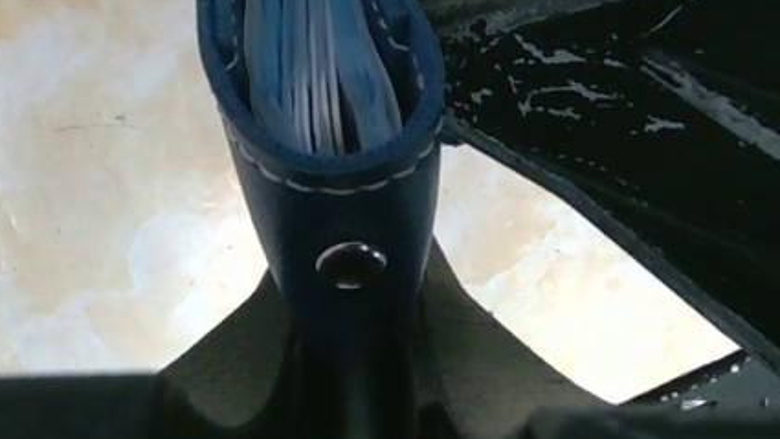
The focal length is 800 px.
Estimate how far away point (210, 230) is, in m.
0.228
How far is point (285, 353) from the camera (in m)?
0.088
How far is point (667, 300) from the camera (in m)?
0.279
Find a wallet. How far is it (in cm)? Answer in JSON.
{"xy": [318, 48], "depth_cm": 8.0}
